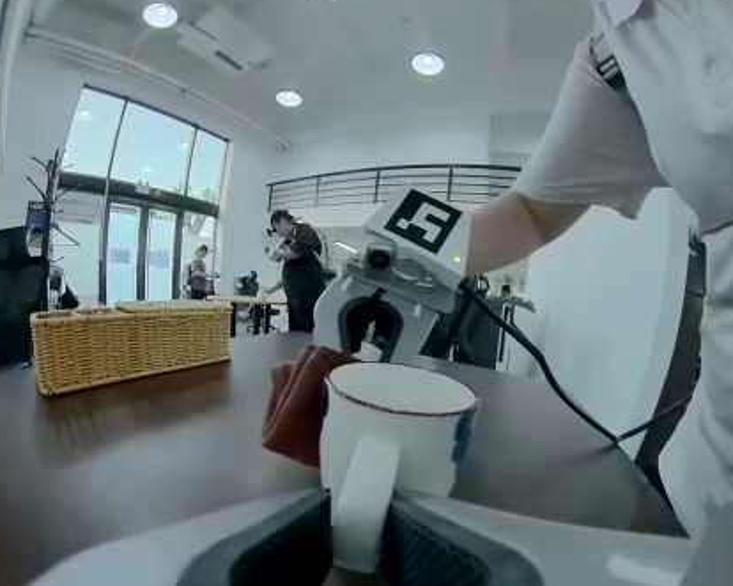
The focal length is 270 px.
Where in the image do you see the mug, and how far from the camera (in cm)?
[397, 422], 9.7 cm

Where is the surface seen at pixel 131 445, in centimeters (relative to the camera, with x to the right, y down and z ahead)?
(-19.8, 11.8, 15.1)

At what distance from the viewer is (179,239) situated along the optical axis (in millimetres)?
4822

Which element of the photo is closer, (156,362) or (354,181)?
(156,362)

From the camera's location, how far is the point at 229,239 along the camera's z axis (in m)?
5.46

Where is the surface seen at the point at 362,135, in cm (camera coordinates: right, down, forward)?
(-5.5, -325.9, 534.1)

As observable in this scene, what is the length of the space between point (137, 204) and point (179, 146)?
4.807ft

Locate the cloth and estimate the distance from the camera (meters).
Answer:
[303, 406], 0.131 meters

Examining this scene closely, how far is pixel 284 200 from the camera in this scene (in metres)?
6.09

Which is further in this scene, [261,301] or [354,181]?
[354,181]

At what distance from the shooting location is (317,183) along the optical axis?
5.74 m

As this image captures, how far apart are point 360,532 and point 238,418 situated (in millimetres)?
214

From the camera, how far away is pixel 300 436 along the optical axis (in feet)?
0.41

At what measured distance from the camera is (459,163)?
465.3cm

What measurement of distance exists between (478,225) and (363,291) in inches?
7.06

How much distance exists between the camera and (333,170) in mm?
5593

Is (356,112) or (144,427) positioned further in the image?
(356,112)

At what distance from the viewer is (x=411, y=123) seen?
16.293 feet

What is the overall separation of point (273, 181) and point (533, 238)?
6902mm
